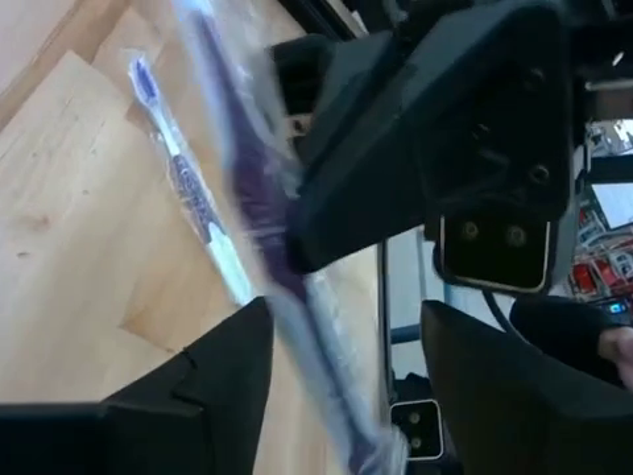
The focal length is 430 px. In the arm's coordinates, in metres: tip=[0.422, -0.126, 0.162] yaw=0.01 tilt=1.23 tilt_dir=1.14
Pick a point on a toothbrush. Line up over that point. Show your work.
Toothbrush: pixel (281, 279)
Where the gripper would land: (73, 421)
Offset right in the image ≈ -0.029 m (measured parallel to the ground, though from here the point appears right of the landing spot)
Offset up in the image ≈ -0.005 m (measured parallel to the ground, though from here the point appears above the landing spot)
Image right, in the arm's axes = (cos(yaw), sin(yaw)) = (cos(0.01), sin(0.01)) = (1.000, 0.010)
Image up, in the arm's axes = (-sin(yaw), cos(yaw)) = (-0.010, 1.000)
Move = offset right · image right + offset up · image up = -0.029 · (1.000, 0.010) + (-0.005) · (-0.010, 1.000) = (-0.029, -0.005) m
Target = tip + move = (0.422, -0.126) + (-0.029, -0.005) = (0.393, -0.131) m
Length of the move = √((-0.029)² + (-0.005)²) = 0.029 m
Lined up to begin with (within 0.02 m)? 0.029 ≥ 0.02, so no
